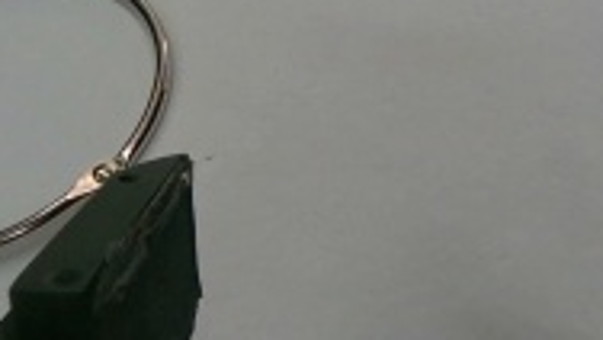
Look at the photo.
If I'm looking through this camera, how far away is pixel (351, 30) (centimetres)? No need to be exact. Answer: 17
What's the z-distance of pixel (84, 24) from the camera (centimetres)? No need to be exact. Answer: 19
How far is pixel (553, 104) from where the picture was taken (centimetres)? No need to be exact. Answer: 15
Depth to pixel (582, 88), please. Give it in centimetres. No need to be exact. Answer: 16
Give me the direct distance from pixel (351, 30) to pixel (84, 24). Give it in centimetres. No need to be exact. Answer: 7
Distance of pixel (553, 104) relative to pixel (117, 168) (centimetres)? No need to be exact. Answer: 10
